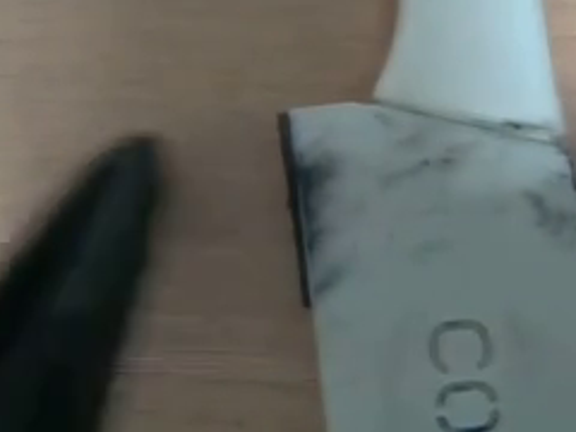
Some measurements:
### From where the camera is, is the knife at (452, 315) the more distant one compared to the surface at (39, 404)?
yes

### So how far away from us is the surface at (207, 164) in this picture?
0.147 meters

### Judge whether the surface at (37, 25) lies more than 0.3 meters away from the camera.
no

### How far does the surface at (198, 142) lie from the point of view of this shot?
0.148 meters

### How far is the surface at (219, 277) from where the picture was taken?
0.143 meters

